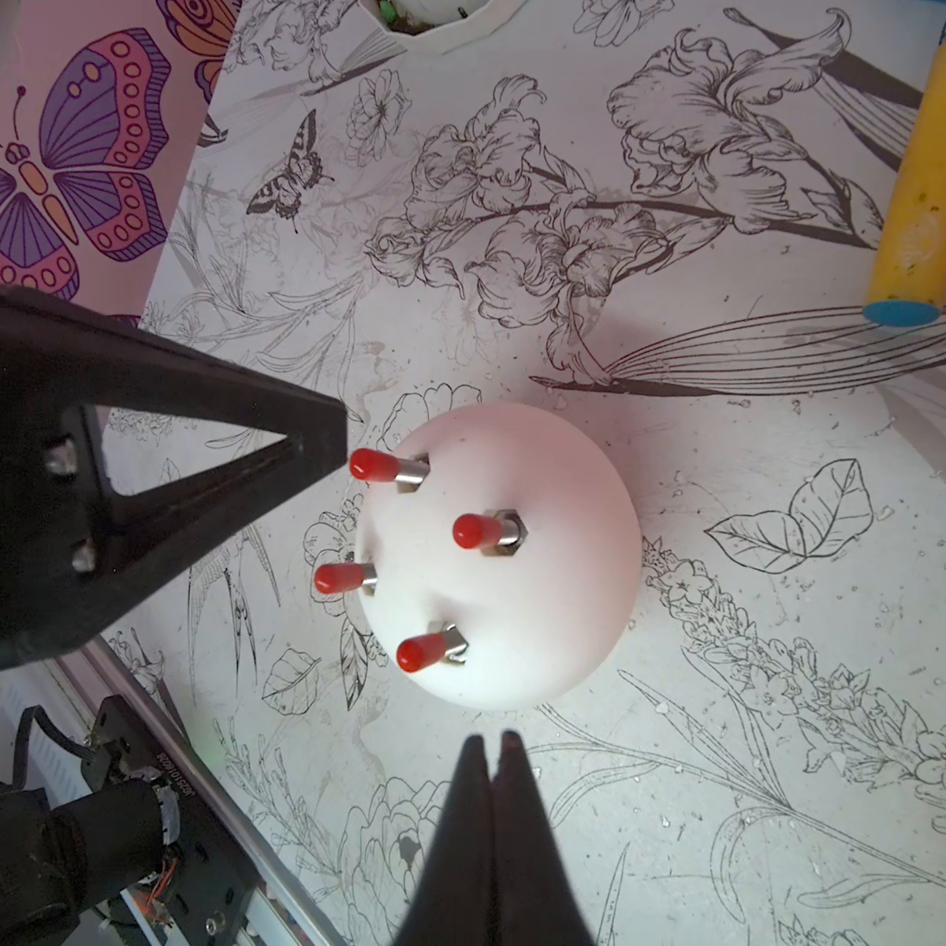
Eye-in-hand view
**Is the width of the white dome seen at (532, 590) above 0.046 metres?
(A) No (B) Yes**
B

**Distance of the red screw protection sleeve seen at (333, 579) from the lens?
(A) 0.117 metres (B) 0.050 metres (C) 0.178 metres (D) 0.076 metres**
C

